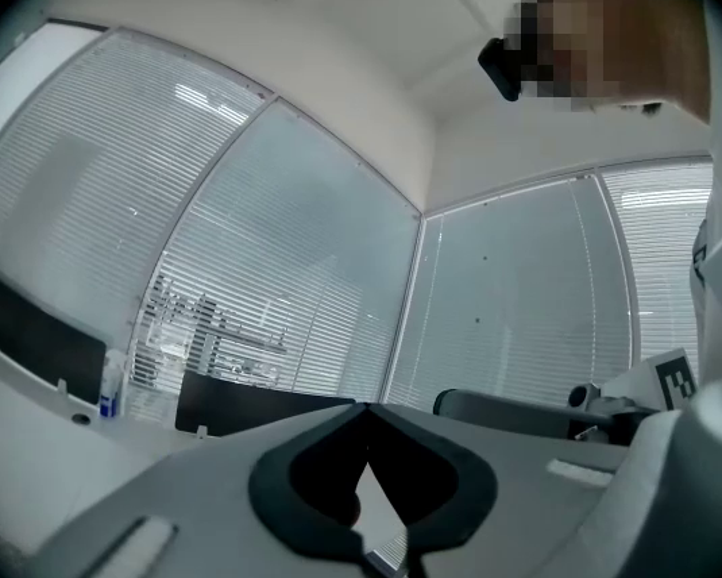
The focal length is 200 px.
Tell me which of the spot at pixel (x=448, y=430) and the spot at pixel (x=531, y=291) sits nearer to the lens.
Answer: the spot at pixel (x=448, y=430)
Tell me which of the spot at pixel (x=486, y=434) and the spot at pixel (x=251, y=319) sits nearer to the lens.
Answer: the spot at pixel (x=486, y=434)
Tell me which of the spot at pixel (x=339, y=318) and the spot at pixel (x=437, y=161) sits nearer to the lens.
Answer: the spot at pixel (x=339, y=318)
